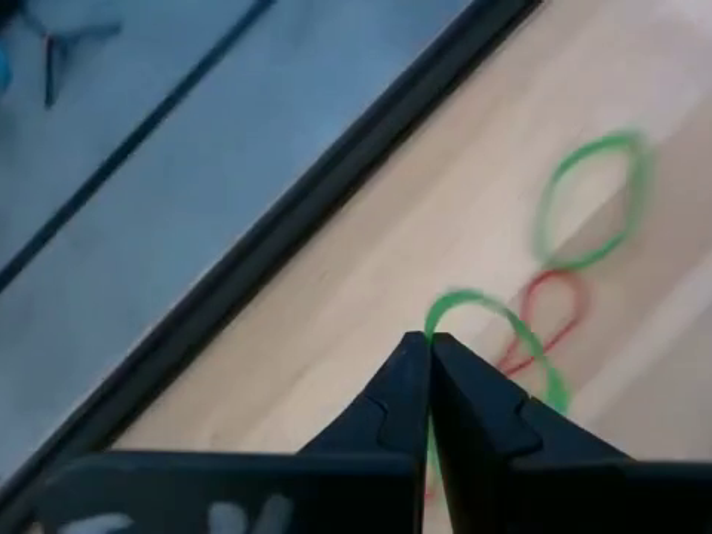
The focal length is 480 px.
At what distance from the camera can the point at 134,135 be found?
157.7 cm

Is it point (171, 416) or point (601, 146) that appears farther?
point (171, 416)

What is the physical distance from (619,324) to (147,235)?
4.651 ft

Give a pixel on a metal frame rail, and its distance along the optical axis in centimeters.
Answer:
(261, 254), 25.2 centimeters

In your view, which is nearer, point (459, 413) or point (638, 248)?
point (459, 413)

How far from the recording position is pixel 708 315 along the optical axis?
7.56 inches

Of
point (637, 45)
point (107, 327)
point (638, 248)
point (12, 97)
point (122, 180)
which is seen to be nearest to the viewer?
point (638, 248)

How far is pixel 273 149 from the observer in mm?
1366

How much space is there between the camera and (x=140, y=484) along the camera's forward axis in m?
0.036

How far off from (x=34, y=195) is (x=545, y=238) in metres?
1.847

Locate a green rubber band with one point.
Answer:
[479,309]

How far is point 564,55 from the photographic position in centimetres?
24.8

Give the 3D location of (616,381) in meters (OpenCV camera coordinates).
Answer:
(0.108, 0.048, 0.195)

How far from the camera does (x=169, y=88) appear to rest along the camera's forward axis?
1.595 metres

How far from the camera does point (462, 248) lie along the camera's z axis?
233mm

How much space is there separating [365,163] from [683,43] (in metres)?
0.167

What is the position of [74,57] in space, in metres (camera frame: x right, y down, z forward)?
(-1.049, -0.783, 1.815)

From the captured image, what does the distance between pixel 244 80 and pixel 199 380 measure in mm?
1411

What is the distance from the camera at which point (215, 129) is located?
4.800 ft

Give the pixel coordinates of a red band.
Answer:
(552, 310)
